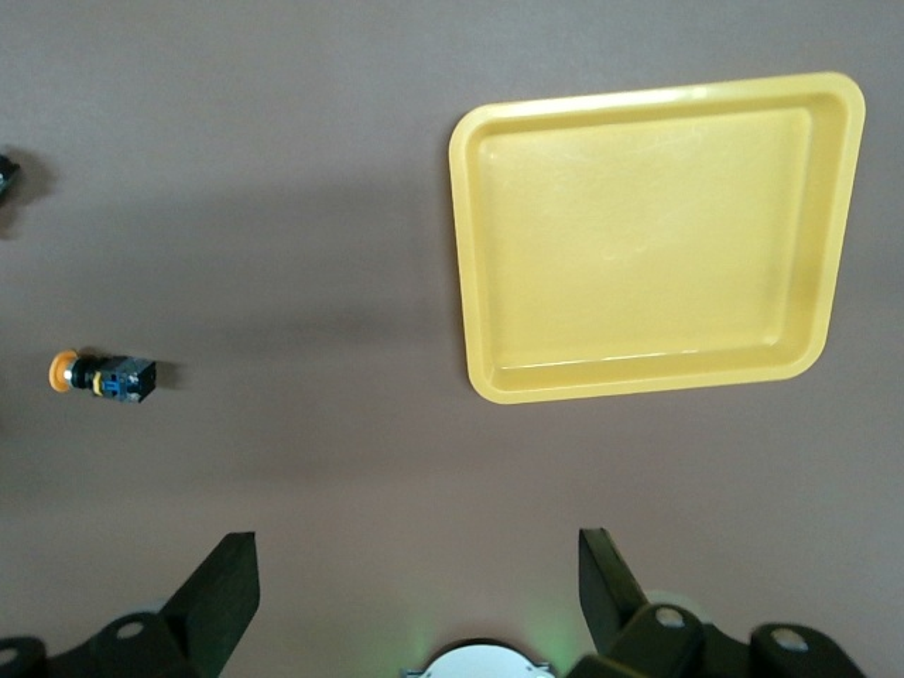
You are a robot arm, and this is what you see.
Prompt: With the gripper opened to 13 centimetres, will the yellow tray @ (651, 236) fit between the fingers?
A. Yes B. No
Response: B

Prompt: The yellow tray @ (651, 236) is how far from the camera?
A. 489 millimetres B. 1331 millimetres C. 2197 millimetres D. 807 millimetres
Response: A

